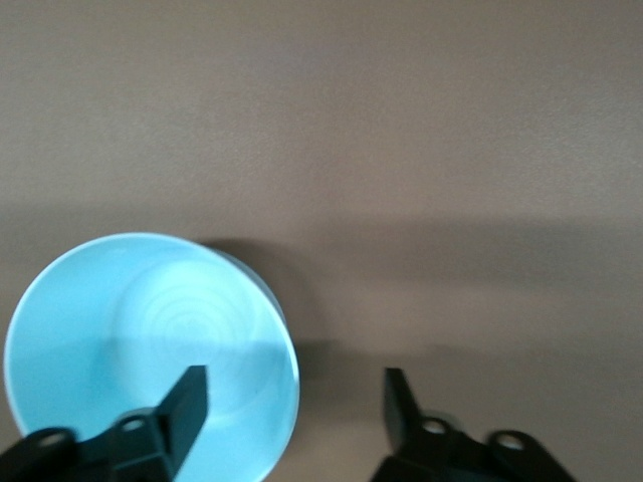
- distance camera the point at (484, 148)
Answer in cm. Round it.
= 18
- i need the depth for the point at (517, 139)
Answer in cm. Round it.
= 17
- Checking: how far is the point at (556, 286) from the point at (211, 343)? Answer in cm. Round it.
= 17
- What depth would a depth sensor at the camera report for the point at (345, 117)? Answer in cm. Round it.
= 18
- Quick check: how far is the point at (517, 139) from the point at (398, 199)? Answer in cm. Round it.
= 6
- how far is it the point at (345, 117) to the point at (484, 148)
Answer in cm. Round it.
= 6
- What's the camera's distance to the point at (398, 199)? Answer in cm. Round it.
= 18
